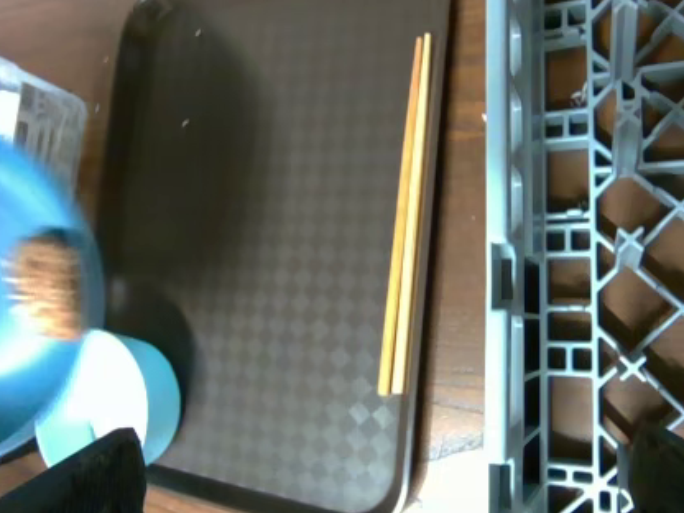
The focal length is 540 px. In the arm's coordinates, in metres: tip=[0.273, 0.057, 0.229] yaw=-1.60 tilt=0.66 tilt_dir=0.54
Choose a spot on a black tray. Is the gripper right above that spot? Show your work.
Black tray: pixel (262, 76)
Going straight down, the gripper lands at: (529, 392)
Error right in the picture ≈ -0.210 m
Error up in the picture ≈ 0.227 m
Picture right, in the arm's axes = (cos(yaw), sin(yaw)) = (cos(-1.60), sin(-1.60)) = (-0.029, -1.000)
Picture up, in the arm's axes = (-sin(yaw), cos(yaw)) = (1.000, -0.029)
Move = error right × picture right + error up × picture up = -0.210 × (-0.029, -1.000) + 0.227 × (1.000, -0.029) = (0.233, 0.203) m
New position = tip + move = (0.273, 0.057) + (0.233, 0.203) = (0.506, 0.260) m
Length of the move = √(0.233² + 0.203²) = 0.309 m
Lined up (within 0.02 m)? 0.309 ≥ 0.02, so no
